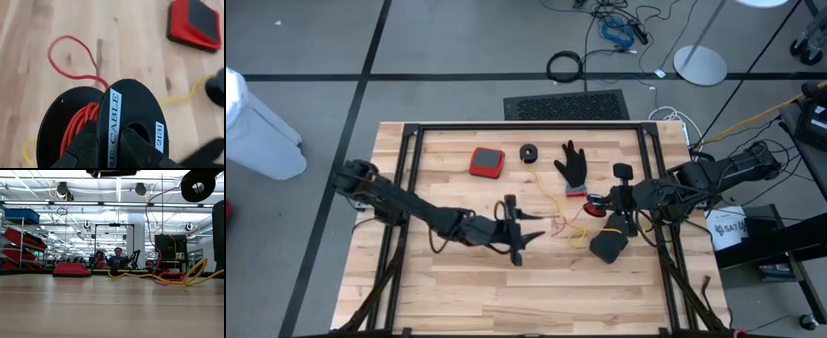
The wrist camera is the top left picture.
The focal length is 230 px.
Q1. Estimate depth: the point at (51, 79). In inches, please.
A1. Estimated at 15.3in.

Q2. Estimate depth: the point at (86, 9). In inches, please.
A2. Estimated at 19.2in.

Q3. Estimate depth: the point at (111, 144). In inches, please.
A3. Estimated at 3.7in.

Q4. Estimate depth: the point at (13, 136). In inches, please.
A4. Estimated at 12.8in.

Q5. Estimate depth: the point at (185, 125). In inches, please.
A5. Estimated at 16.1in.

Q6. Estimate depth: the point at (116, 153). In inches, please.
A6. Estimated at 3.6in.

